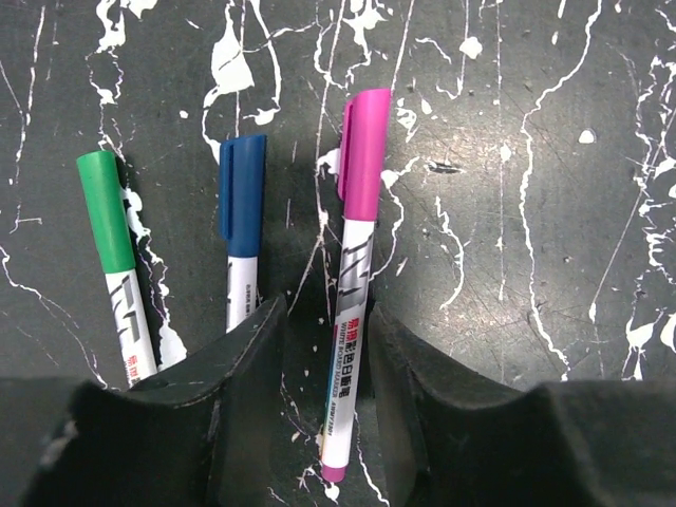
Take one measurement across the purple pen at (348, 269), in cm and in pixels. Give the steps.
Actual size ≈ 13.9 cm
Endpoints: (325, 477), (369, 90)
Apparent size = √((369 - 325)² + (477 - 90)²) = 389 px
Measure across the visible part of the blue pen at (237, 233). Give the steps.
Actual size ≈ 1.4 cm
Endpoints: (219, 233), (260, 234)
Apparent size = √((260 - 219)² + (234 - 233)²) = 41 px
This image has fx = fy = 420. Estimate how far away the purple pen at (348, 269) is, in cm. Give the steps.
Distance from the camera = focal length × actual size / apparent size = 420 × 13.9 / 389 = 15.0 cm
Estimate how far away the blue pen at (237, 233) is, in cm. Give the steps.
Distance from the camera = focal length × actual size / apparent size = 420 × 1.4 / 41 = 14.3 cm
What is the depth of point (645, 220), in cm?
14.0
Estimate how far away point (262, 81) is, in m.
0.140
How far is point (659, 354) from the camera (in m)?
0.148
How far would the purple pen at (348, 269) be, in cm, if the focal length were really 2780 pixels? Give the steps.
Distance from the camera = focal length × actual size / apparent size = 2780 × 13.9 / 389 = 99.3 cm
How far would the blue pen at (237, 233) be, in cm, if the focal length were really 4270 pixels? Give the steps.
Distance from the camera = focal length × actual size / apparent size = 4270 × 1.4 / 41 = 145.8 cm
